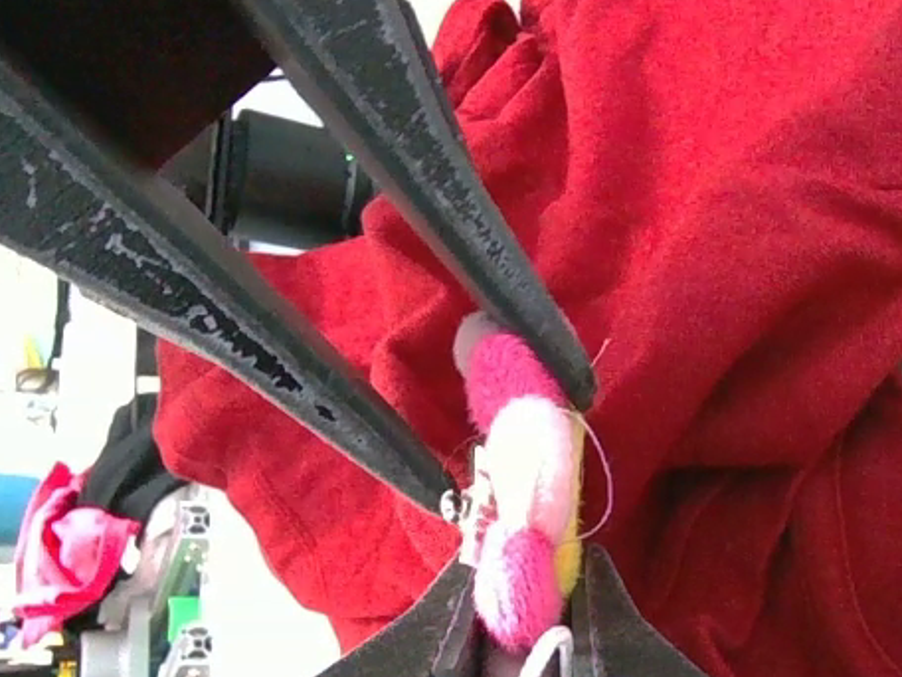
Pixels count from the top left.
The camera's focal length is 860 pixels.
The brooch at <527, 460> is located 49 mm from the end effector's fingertips.
